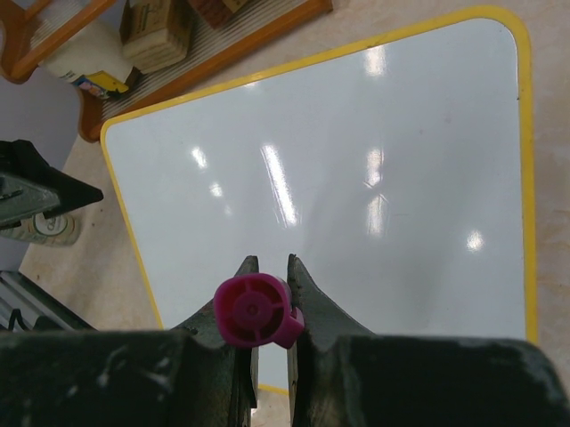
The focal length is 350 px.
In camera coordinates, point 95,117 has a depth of 65.5 centimeters.
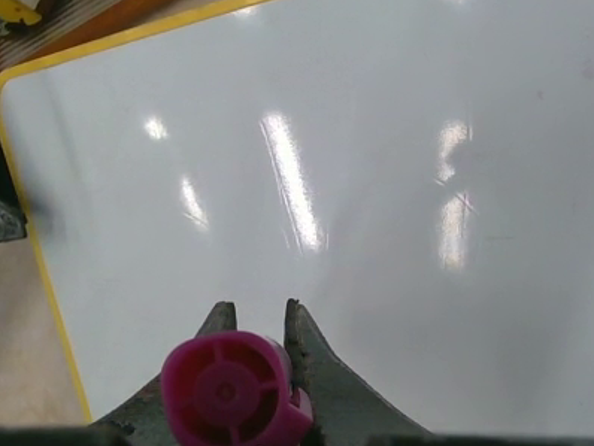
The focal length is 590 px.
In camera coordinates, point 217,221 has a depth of 27.9 centimeters.
